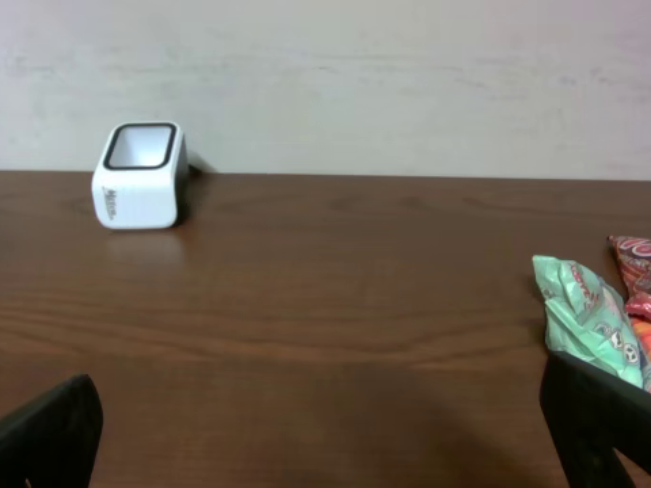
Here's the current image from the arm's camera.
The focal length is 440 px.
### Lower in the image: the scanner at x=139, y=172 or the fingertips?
the fingertips

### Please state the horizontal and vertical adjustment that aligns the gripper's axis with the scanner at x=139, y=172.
left 176 mm / down 52 mm

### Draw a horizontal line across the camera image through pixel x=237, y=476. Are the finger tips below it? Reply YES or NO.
NO

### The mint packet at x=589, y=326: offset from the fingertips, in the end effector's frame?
right 187 mm / down 100 mm / forward 171 mm

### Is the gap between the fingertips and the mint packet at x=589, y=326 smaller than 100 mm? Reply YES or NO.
NO

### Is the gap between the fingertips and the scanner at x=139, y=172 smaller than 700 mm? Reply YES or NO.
YES

